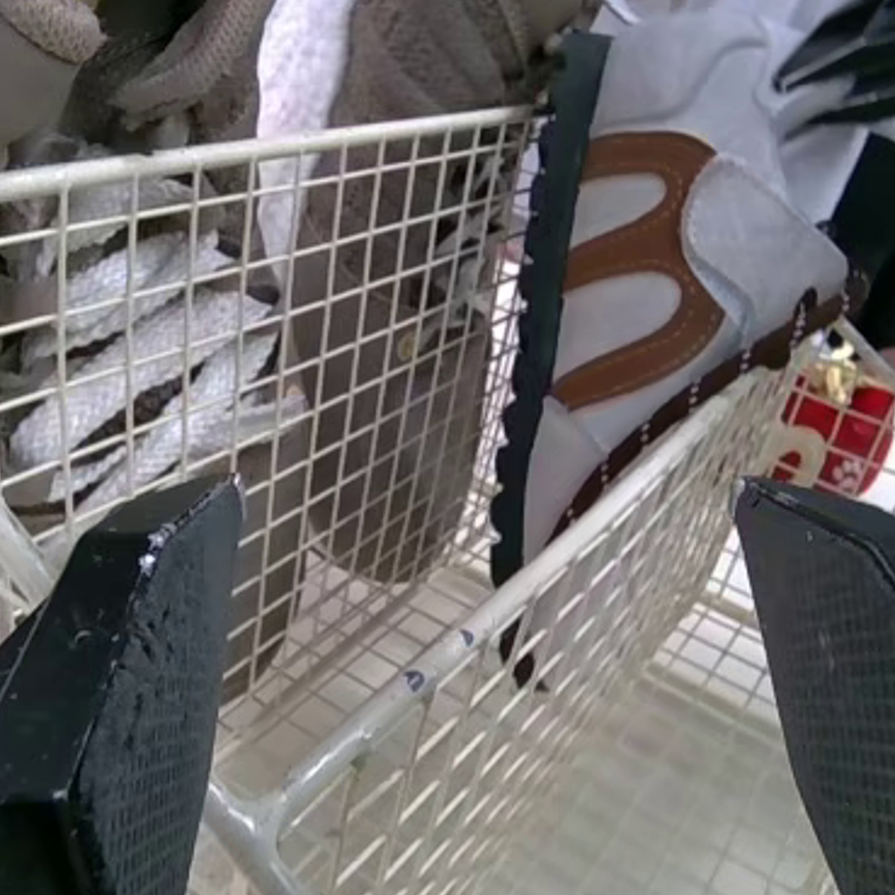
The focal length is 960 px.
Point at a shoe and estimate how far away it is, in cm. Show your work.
Position in the image: (675, 277)
Opposite edges: (526, 286), (824, 326)
Size in the image = √((824 - 526)² + (326 - 286)²) = 301 px
True size ≈ 6.5 cm
Distance = focal length · true size / size in the image = 960 · 6.5 / 301 = 20.7 cm
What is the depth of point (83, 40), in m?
0.114
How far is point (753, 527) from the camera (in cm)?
10.0
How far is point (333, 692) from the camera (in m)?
0.292
